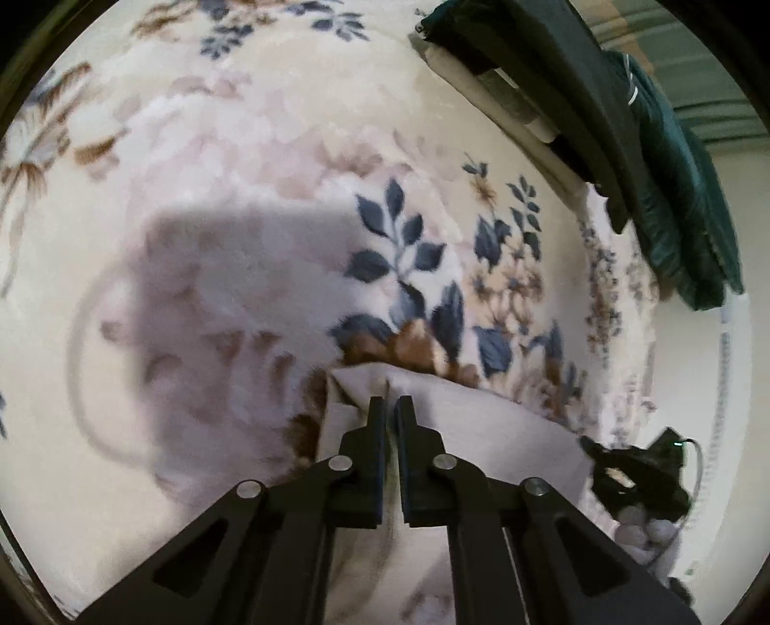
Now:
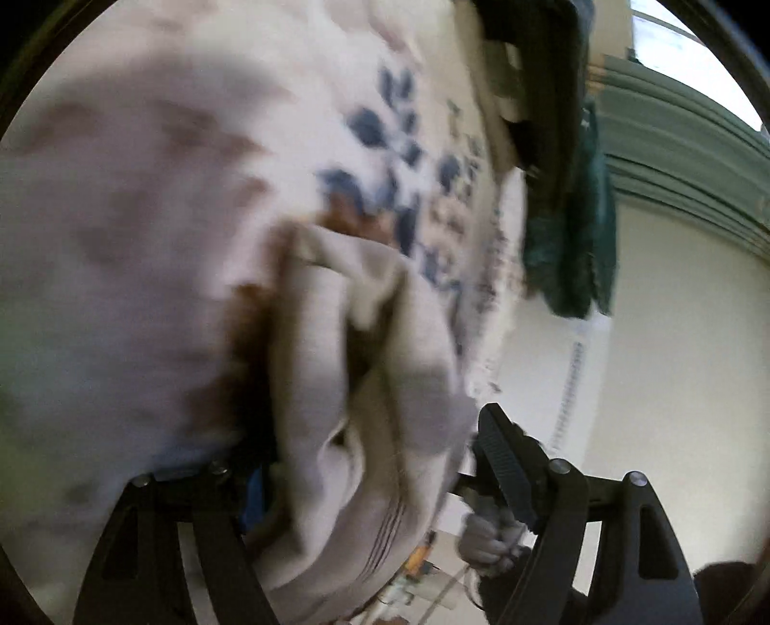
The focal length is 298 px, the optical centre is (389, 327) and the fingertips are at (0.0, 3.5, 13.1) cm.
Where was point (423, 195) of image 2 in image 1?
[458, 283]
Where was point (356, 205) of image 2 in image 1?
[373, 335]
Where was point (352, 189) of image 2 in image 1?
[364, 326]
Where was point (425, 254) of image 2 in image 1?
[483, 333]
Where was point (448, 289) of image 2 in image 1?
[531, 348]
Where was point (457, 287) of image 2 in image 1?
[540, 342]
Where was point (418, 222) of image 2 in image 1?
[460, 311]
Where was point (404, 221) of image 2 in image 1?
[438, 320]
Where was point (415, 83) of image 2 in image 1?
[405, 188]
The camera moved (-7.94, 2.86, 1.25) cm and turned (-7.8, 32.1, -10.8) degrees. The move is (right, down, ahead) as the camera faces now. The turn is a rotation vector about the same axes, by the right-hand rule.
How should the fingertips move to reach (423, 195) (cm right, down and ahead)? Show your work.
Same point in image 1: (458, 283)
Lens distortion: small
With the camera's turn undone = (458, 283) rotated by (7.8, -32.1, 10.8) degrees = (298, 236)
Disparity in x = 298 - 423 = -125 px
Pixels from centre = 298 - 389 = -91 px
Depth = (focal length × move right - pixels from centre × move ahead) / disparity = (298 × (-7.94) - (-91) × 1.25) / (-125) = (-2366.12 - (-113.75)) / (-125) = -2252.37 / (-125) = 18.0 cm
Right of the camera ≈ 2.3 cm
Down from the camera ≈ -8.7 cm
From the fingertips = (right, down, depth) - fingertips = (2.3, -8.7, 18.0) - (0.0, 3.5, 13.1) = (2.3, -12.2, 4.9) cm
Between the fingers? no
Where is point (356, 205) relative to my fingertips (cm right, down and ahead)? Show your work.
Same point in image 1: (373, 335)
Lens distortion: small
With the camera's turn undone = (373, 335) rotated by (7.8, -32.1, 10.8) degrees = (182, 268)
Disparity in x = 182 - 356 = -174 px
Pixels from centre = 182 - 389 = -207 px
Depth = (focal length × move right - pixels from centre × move ahead) / disparity = (298 × (-7.94) - (-207) × 1.25) / (-174) = (-2366.12 - (-258.75)) / (-174) = -2107.37 / (-174) = 12.1 cm
Right of the camera ≈ -1.4 cm
Down from the camera ≈ -5.3 cm
From the fingertips = (right, down, depth) - fingertips = (-1.4, -5.3, 12.1) - (0.0, 3.5, 13.1) = (-1.4, -8.8, -1.0) cm
Between the fingers? no
